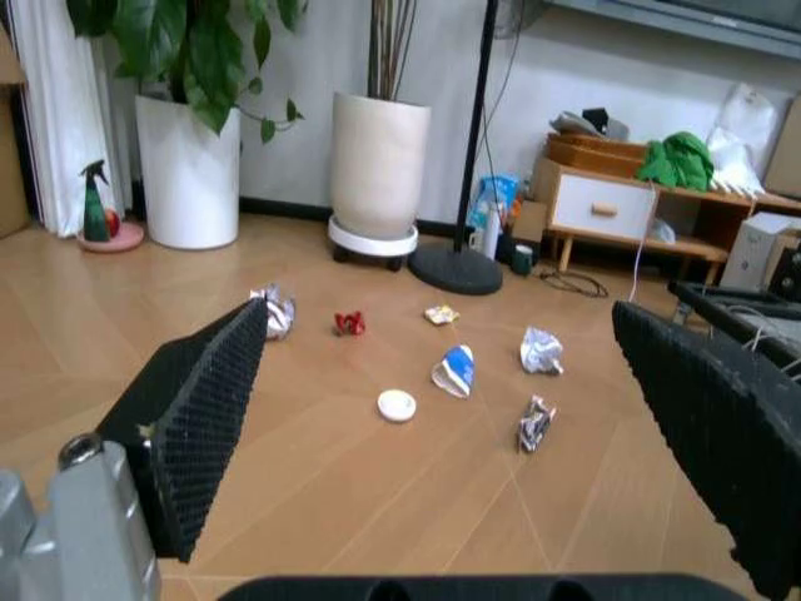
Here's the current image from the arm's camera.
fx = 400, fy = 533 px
- the depth at the garbage seen at (541, 349)? Report lengths in feet. A rough figure will do.
- 4 feet
